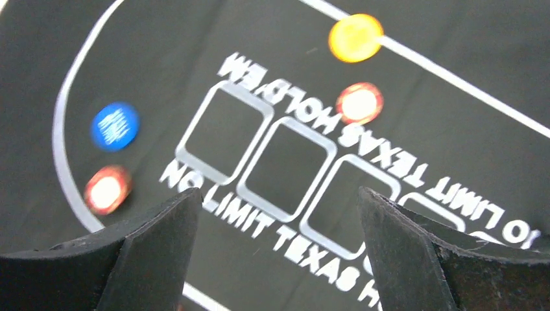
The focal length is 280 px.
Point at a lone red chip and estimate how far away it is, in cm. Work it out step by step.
Position in the image: (358, 102)
Edges: (340, 113), (381, 93)
Span in the image = √((381 - 340)² + (113 - 93)²) = 46 px
Actual span ≈ 4.9 cm
Distance = focal length · actual span / span in the image = 280 · 4.9 / 46 = 29.8 cm
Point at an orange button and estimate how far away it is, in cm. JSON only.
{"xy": [355, 38], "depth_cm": 29.8}
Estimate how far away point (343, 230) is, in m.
0.301
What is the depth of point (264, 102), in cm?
30.6
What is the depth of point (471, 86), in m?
0.294
